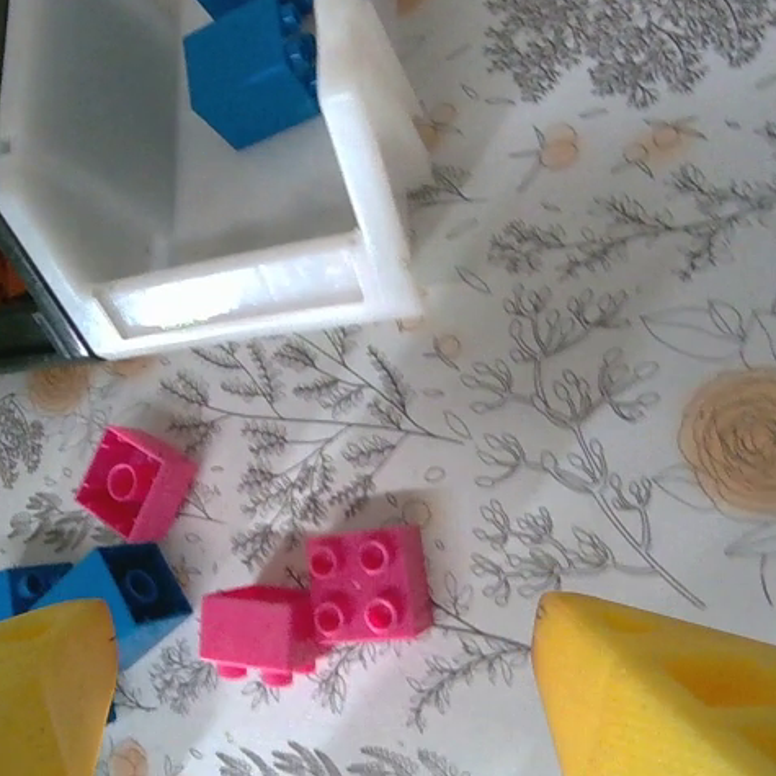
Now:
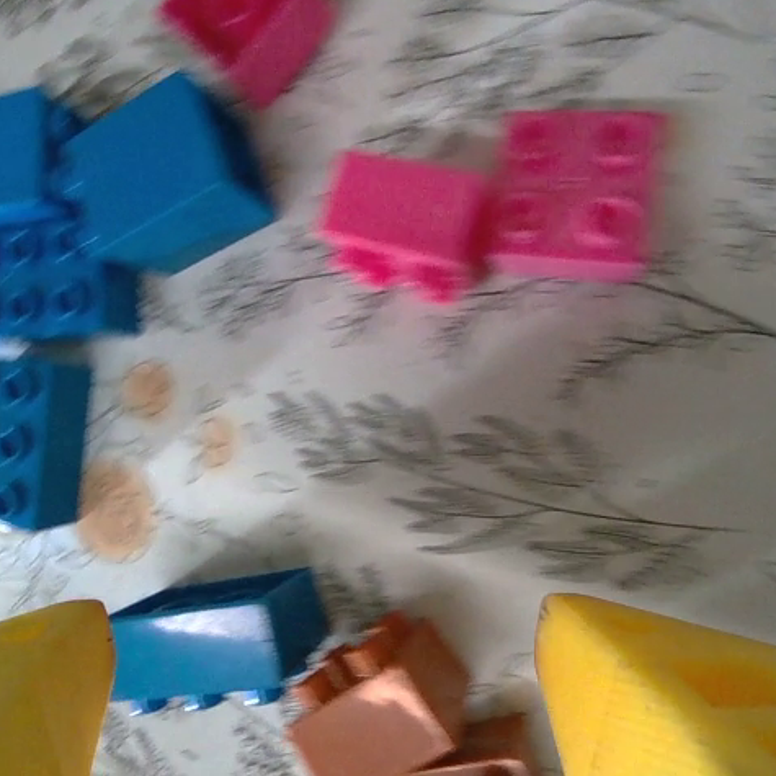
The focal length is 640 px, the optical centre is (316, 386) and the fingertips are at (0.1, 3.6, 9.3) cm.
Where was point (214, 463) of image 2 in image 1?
out of view
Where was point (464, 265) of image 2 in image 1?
[295, 667]
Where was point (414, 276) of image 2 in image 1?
[269, 676]
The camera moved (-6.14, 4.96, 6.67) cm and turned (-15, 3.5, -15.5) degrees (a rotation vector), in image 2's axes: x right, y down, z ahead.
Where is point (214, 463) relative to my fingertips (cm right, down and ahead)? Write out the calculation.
Same point in image 1: out of view, so can't triangulate
Estimated depth ~ 17.8 cm
Right of the camera = (x - centre x) * depth / focal length = (214 - 316) * 17.8 / 640 = -2.8 cm
Down from the camera = (y - centre y) * depth / focal length = (463 - 386) * 17.8 / 640 = 2.1 cm
Offset = (right, down, depth) - fingertips = (-2.8, 2.1, 17.8) - (0.1, 3.6, 9.3) = (-2.9, -1.5, 8.5) cm
Is that point where the fingertips would close? no
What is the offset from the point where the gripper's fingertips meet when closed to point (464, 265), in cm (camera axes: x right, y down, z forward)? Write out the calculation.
Same point in image 1: (295, 667)
Lens distortion: small
Corrected for the turn = (295, 667) rotated by (15, -3.5, 15.5) degrees = (211, 468)
Parallax in x = 211 - 464 = -253 px
Pixels from centre = 211 - 316 = -105 px
Depth = (focal length * move right - pixels from centre * move ahead) / parallax = (640 * (-6.14) - (-105) * 6.67) / (-253) = (-3929.6 - (-700.35)) / (-253) = -3229.25 / (-253) = 12.8 cm
Right of the camera = (x - centre x) * depth / focal length = (464 - 316) * 12.8 / 640 = 3.0 cm
Down from the camera = (y - centre y) * depth / focal length = (265 - 386) * 12.8 / 640 = -2.4 cm
Offset = (right, down, depth) - fingertips = (3.0, -2.4, 12.8) - (0.1, 3.6, 9.3) = (2.9, -6.0, 3.5) cm
Is that point where the fingertips would close? no
